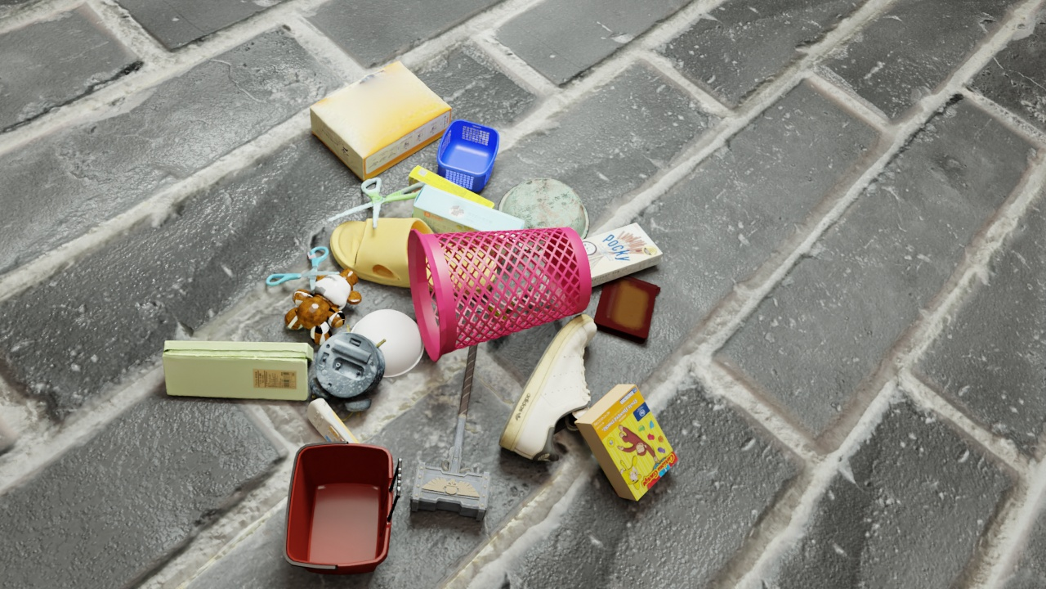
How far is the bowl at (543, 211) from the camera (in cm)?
125.3
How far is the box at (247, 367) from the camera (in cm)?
101.5
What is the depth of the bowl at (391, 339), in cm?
108.4
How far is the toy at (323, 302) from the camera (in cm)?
109.2
